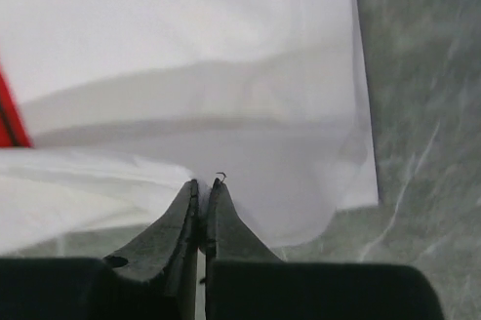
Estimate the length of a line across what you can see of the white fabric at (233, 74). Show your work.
Real span: about 22.2 cm
Edges: (14, 96), (362, 62)
Apparent span = sqrt((362 - 14)^2 + (96 - 62)^2) = 350 px
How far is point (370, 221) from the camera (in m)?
0.24
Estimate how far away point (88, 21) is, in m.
0.23
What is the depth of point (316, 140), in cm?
22.9
